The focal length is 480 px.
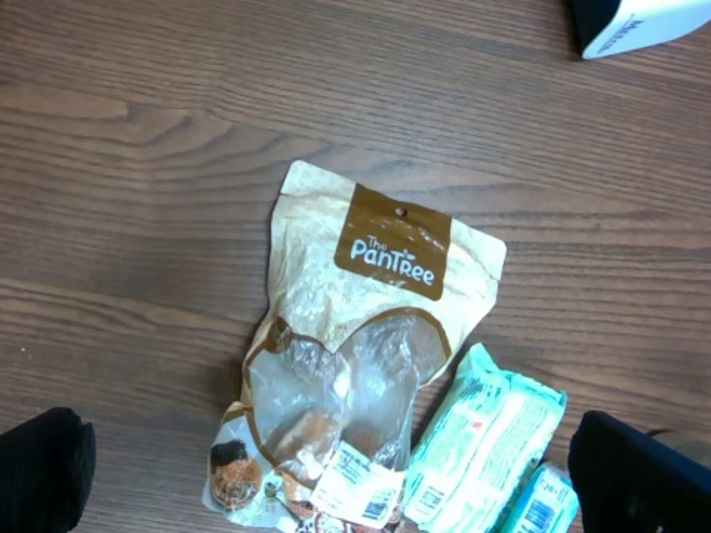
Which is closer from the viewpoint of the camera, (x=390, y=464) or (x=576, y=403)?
(x=390, y=464)

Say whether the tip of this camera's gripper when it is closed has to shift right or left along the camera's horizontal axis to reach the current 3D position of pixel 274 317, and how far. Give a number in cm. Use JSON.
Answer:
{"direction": "left", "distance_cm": 4.1}

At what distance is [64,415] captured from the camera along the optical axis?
0.085 meters

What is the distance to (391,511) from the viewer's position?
28.8cm

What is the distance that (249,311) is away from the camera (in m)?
0.308

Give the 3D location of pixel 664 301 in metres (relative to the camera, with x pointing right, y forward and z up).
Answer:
(0.218, 0.357, -0.025)

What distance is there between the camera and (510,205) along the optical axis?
0.337 meters

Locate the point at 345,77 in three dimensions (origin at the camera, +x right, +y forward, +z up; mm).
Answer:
(-7, 317, 124)

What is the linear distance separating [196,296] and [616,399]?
30.0 centimetres

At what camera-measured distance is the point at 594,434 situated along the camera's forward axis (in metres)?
0.090

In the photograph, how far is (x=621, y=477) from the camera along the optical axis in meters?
0.082

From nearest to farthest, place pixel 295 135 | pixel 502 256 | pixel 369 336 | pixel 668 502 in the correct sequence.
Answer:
pixel 668 502
pixel 369 336
pixel 295 135
pixel 502 256

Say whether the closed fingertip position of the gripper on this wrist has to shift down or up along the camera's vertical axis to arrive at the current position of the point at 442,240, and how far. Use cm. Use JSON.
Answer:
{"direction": "up", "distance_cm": 5.0}

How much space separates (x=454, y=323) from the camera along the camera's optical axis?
304 millimetres

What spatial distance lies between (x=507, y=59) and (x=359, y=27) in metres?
0.104

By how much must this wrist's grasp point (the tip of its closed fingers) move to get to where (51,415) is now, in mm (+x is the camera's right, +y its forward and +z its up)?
(-47, -12, 7)

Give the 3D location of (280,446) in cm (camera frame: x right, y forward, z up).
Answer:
(-4.5, 28.5, -10.8)

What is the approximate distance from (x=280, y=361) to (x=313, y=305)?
40mm

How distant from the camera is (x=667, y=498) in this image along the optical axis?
72mm

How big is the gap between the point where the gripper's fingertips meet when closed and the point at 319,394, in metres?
0.201

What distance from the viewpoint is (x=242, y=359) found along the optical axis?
307mm

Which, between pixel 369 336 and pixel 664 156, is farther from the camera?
pixel 664 156

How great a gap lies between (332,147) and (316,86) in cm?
4.1

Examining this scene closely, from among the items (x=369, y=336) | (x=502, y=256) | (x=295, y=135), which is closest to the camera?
(x=369, y=336)

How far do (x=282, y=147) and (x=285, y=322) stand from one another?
0.114 meters

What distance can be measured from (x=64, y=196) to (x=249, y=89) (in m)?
0.135

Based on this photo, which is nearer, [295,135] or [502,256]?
[295,135]
